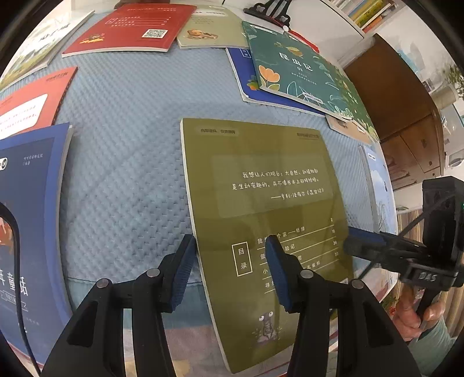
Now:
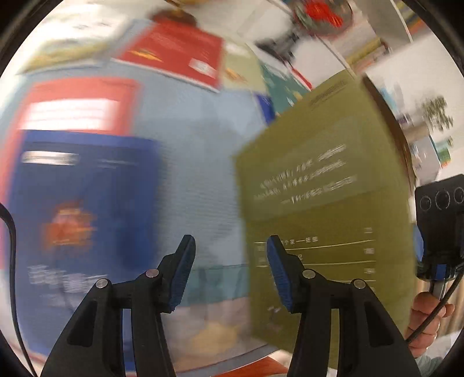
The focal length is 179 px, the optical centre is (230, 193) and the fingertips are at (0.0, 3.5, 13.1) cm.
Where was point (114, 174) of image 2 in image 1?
[27, 170]
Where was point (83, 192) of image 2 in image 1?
[6, 193]
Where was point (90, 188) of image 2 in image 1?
[11, 188]
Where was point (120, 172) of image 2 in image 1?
[31, 166]
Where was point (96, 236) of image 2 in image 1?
[13, 236]
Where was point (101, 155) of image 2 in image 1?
[23, 153]
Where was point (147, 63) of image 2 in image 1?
[93, 47]
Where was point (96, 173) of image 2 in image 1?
[16, 173]
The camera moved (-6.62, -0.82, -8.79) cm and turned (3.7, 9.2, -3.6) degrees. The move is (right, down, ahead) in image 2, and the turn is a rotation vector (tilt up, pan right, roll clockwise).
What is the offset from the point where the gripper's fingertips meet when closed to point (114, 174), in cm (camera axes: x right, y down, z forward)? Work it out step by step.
Match in image 1: (27, 170)
Lens distortion: too large to triangulate
Depth by eye ≈ 13.2 cm
Right of the camera ≈ -10.0 cm
Down from the camera ≈ -1.6 cm
Offset = (right, down, depth) - fingertips = (-10.0, -1.6, 13.2) - (0.0, 3.5, 13.1) = (-10.0, -5.1, 0.1) cm
Is that point where the fingertips would close? no
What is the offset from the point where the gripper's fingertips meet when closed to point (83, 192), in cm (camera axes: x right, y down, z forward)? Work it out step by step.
Match in image 1: (6, 193)
Lens distortion: too large to triangulate
Depth by eye ≈ 11.3 cm
Right of the camera ≈ -12.4 cm
Down from the camera ≈ 0.0 cm
Offset = (right, down, depth) - fingertips = (-12.4, 0.0, 11.3) - (0.0, 3.5, 13.1) = (-12.4, -3.5, -1.8) cm
Is that point where the fingertips would close? no
